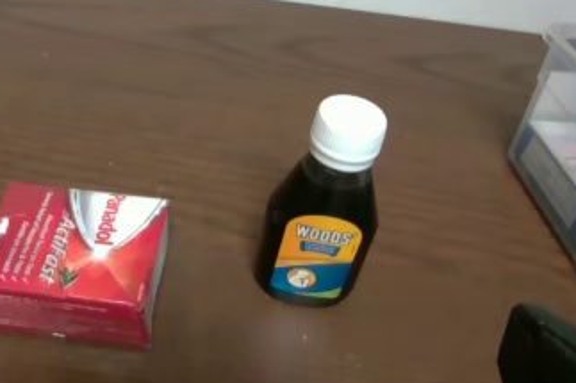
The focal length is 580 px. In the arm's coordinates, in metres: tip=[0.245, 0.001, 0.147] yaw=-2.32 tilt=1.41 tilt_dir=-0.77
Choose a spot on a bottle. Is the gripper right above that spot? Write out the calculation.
Bottle: pixel (321, 220)
Spot straight below the gripper: below the image
Offset right in the image: about 0.061 m
Offset up in the image: about 0.132 m
Image right, in the arm's axes = (cos(yaw), sin(yaw)) = (cos(-2.32), sin(-2.32)) = (-0.681, -0.732)
Image up, in the arm's axes = (-sin(yaw), cos(yaw)) = (0.732, -0.681)
Move = offset right * image right + offset up * image up = 0.061 * (-0.681, -0.732) + 0.132 * (0.732, -0.681) = (0.055, -0.135) m
Goal = tip + move = (0.245, 0.001) + (0.055, -0.135) = (0.300, -0.134) m
Length of the move = sqrt(0.055^2 + (-0.135)^2) = 0.146 m
Lined up (within 0.02 m)? 0.146 >= 0.02, so no
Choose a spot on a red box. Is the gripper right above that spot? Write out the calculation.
Red box: pixel (63, 275)
Spot straight below the gripper: below the image
Offset right in the image: about -0.052 m
Offset up in the image: about 0.117 m
Image right, in the arm's axes = (cos(yaw), sin(yaw)) = (cos(-2.32), sin(-2.32)) = (-0.681, -0.732)
Image up, in the arm's axes = (-sin(yaw), cos(yaw)) = (0.732, -0.681)
Move = offset right * image right + offset up * image up = -0.052 * (-0.681, -0.732) + 0.117 * (0.732, -0.681) = (0.121, -0.042) m
Goal = tip + move = (0.245, 0.001) + (0.121, -0.042) = (0.366, -0.041) m
Length of the move = sqrt(0.121^2 + (-0.042)^2) = 0.128 m
Lined up (within 0.02 m)? 0.128 >= 0.02, so no
